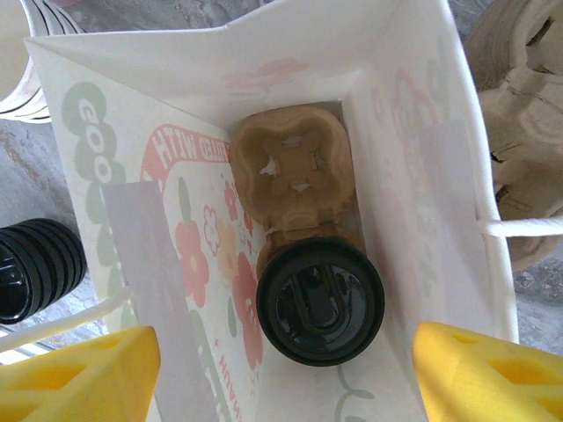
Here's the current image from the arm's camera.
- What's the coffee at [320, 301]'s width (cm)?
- 8.6 cm
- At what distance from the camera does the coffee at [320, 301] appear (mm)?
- 228 mm
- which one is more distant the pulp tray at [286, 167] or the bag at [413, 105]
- the pulp tray
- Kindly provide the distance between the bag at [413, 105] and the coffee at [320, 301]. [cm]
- 14.3 cm
